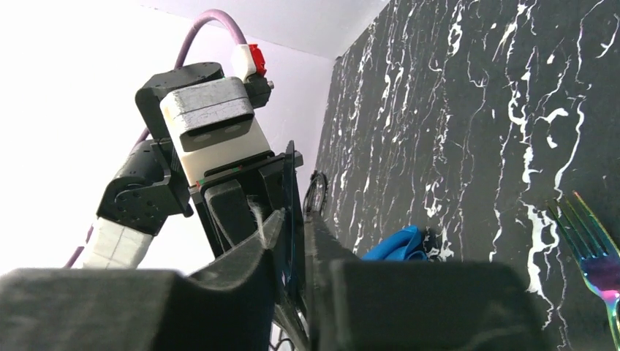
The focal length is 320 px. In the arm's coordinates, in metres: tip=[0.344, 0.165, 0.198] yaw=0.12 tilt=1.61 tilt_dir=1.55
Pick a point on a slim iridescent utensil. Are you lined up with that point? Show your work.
Slim iridescent utensil: pixel (593, 246)
Where the gripper would land, going straight down: (591, 273)
Error right in the image: about 0.010 m
Error up in the image: about 0.012 m
Image right, in the arm's axes = (cos(yaw), sin(yaw)) = (cos(0.12), sin(0.12)) = (0.993, 0.120)
Image up, in the arm's axes = (-sin(yaw), cos(yaw)) = (-0.120, 0.993)
Move = error right * image right + error up * image up = 0.010 * (0.993, 0.120) + 0.012 * (-0.120, 0.993) = (0.008, 0.013) m
Goal = tip + move = (0.344, 0.165) + (0.008, 0.013) = (0.352, 0.178) m
Length of the move = sqrt(0.008^2 + 0.013^2) = 0.015 m
Lined up (within 0.02 m)? 0.015 < 0.02, so yes
